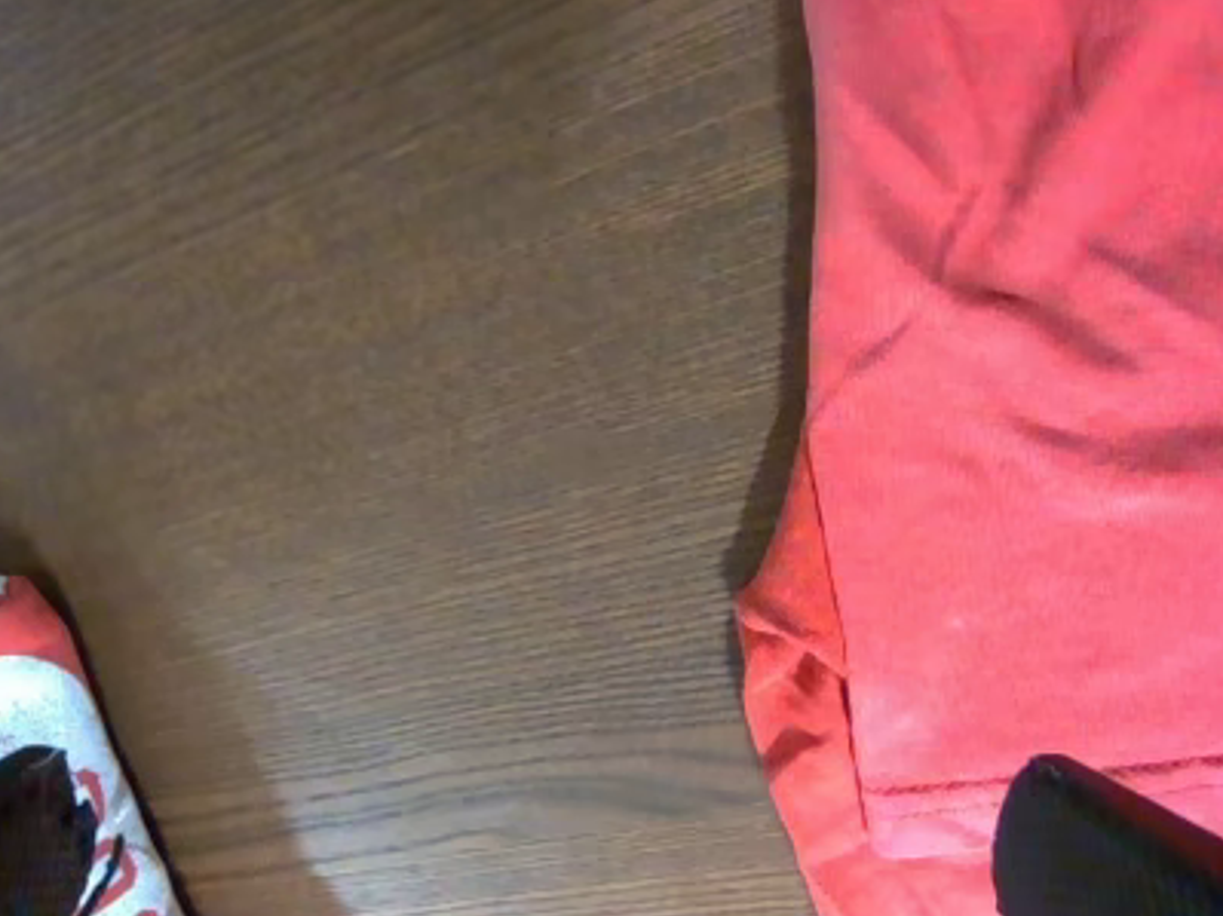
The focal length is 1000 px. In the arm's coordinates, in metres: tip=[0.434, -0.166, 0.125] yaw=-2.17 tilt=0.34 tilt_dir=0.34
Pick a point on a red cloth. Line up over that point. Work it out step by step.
Red cloth: at (1150, 546)
Going straight down, the gripper lands at: (706, 464)
Gap right in the image: about 0.086 m
Gap up in the image: about -0.008 m
Image right, in the arm's axes = (cos(yaw), sin(yaw)) = (cos(-2.17), sin(-2.17)) = (-0.564, -0.826)
Image up, in the arm's axes = (-sin(yaw), cos(yaw)) = (0.826, -0.564)
Move = gap right * image right + gap up * image up = 0.086 * (-0.564, -0.826) + (-0.008) * (0.826, -0.564) = (-0.055, -0.067) m
New position = tip + move = (0.434, -0.166) + (-0.055, -0.067) = (0.379, -0.233) m
Distance to move = sqrt((-0.055)^2 + (-0.067)^2) = 0.087 m
Already lined up (within 0.02 m)? 0.087 >= 0.02, so no
